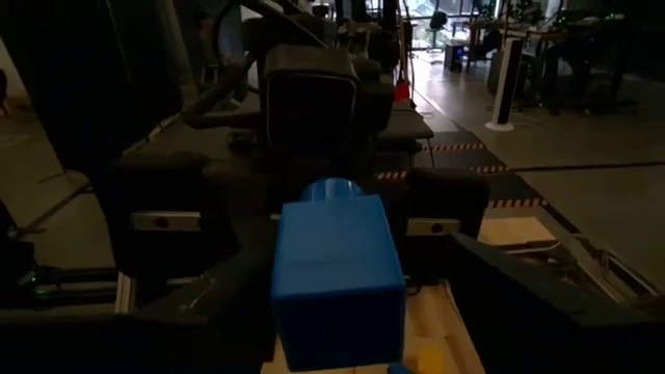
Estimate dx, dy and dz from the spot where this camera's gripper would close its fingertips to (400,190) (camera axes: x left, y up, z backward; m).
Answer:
(-0.020, 0.018, -0.047)

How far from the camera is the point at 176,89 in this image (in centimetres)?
372.3

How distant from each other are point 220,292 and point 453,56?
5850 mm

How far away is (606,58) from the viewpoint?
4.093 meters

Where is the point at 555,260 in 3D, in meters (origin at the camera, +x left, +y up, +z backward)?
(-0.394, -0.128, -0.598)

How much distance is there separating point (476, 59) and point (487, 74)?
28.8cm

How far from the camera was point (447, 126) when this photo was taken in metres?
3.839

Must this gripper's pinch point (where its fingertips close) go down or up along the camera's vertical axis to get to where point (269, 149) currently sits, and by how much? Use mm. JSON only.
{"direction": "up", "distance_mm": 39}

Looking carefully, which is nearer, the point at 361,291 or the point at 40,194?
the point at 361,291

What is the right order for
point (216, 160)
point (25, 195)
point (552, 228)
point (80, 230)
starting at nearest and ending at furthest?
point (216, 160), point (552, 228), point (80, 230), point (25, 195)

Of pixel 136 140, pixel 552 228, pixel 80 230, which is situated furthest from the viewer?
pixel 136 140

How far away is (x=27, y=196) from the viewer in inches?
106.95

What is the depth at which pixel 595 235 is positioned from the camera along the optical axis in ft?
6.684

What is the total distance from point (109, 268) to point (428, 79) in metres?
5.333

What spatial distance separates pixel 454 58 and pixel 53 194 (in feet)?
17.327

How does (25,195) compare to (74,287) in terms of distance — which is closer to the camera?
(74,287)

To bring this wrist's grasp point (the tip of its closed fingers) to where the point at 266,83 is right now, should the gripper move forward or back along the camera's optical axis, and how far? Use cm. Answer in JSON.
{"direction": "forward", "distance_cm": 4.7}

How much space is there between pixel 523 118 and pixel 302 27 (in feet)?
14.523

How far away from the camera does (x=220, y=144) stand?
3.271ft

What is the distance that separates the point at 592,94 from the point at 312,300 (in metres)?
5.282

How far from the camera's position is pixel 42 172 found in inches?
122.60

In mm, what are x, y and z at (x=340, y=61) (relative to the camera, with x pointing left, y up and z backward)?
(-3, 63, -166)

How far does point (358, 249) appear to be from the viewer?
0.084 metres

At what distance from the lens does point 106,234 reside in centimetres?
220.9

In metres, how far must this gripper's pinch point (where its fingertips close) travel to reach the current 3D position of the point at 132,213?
0.114

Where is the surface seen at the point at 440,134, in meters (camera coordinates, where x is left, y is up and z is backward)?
(-1.130, 0.582, -3.627)

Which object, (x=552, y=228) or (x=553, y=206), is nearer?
(x=552, y=228)
